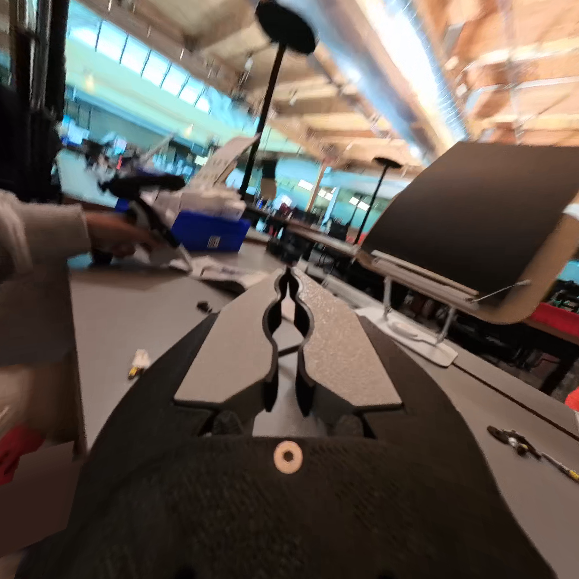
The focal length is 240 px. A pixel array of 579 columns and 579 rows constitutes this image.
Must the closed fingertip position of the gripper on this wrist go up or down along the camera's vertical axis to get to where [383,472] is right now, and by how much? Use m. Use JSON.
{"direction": "down", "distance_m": 0.050}

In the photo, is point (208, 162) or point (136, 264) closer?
point (136, 264)

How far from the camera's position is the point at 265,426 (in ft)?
0.704

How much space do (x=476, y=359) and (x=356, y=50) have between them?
3308 millimetres

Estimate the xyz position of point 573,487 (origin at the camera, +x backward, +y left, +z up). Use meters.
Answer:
(-0.276, -0.323, -0.225)

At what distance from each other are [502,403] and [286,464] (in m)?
0.536

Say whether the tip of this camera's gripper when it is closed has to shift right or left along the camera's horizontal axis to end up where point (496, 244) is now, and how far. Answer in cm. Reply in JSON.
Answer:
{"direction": "right", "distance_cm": 37.7}

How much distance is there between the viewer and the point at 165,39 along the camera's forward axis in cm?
444.7

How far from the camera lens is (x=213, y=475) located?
47 mm

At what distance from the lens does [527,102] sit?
3304 millimetres

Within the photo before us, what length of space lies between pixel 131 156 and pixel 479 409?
201.3cm

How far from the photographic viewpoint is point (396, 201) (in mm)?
594

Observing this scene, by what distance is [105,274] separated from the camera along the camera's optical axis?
0.368 metres

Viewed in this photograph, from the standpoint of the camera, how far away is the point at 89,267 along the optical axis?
0.373m

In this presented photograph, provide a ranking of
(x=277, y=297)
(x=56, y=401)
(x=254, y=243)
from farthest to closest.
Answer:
(x=254, y=243) > (x=56, y=401) > (x=277, y=297)

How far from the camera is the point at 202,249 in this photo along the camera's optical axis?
0.659 metres

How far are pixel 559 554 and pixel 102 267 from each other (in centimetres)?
60.4

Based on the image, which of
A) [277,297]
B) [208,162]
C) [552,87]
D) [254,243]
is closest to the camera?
[277,297]

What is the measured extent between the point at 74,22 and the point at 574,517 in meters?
7.530

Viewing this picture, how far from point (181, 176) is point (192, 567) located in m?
0.503

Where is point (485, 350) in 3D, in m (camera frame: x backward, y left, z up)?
(-1.755, -1.415, -0.443)

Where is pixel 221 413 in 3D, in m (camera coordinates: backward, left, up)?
(-0.061, 0.017, -0.031)

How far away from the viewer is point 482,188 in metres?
0.516

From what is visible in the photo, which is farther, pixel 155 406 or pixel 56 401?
pixel 56 401

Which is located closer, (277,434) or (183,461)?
(183,461)

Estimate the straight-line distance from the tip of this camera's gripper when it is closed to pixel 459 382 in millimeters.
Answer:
454

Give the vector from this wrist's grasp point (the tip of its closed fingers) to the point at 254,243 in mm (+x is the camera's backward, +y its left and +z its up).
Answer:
(-889, 148, 183)
